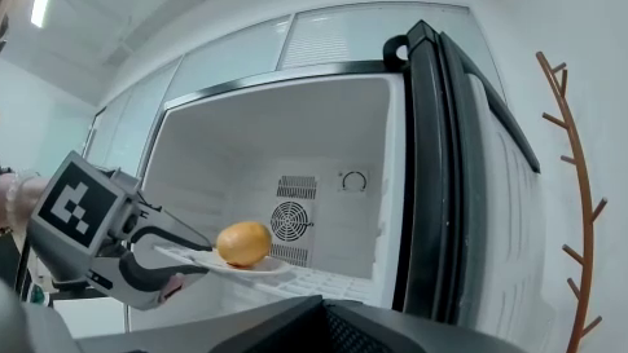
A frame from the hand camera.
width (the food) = 6.8 centimeters
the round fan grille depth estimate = 38.5 centimeters
